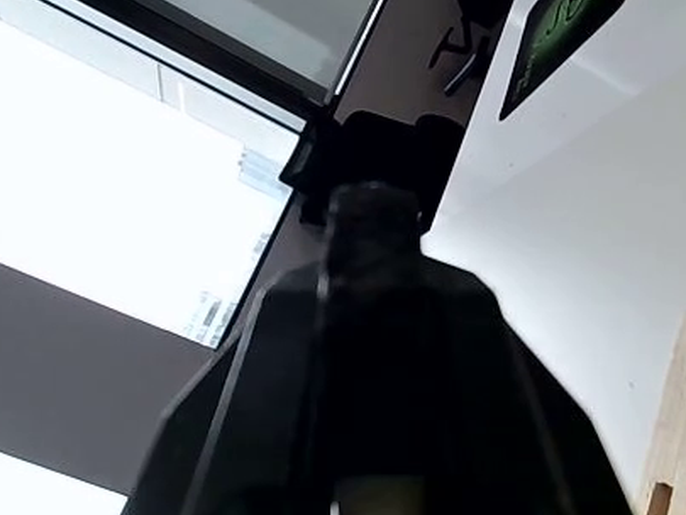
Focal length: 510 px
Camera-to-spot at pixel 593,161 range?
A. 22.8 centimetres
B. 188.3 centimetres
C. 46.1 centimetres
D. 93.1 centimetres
C
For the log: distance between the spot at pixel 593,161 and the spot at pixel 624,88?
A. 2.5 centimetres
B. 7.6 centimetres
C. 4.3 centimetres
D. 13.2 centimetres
B
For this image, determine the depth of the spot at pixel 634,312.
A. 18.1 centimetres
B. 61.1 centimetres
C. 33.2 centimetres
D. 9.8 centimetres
C
